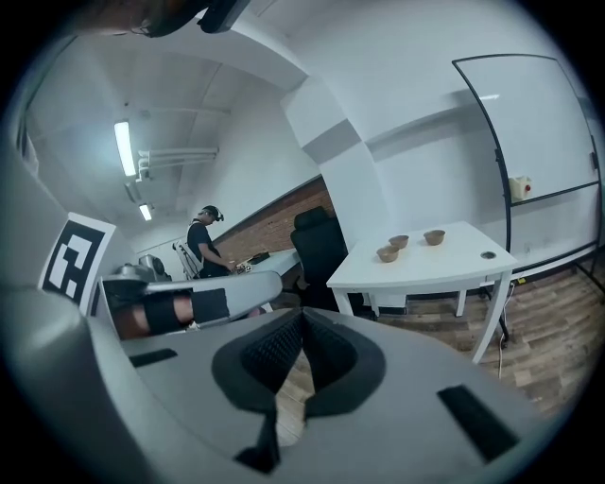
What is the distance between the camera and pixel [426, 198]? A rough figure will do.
Approximately 0.8m.
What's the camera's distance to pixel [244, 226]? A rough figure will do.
Close to 2.5m.
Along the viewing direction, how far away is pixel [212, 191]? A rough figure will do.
About 2.6m.
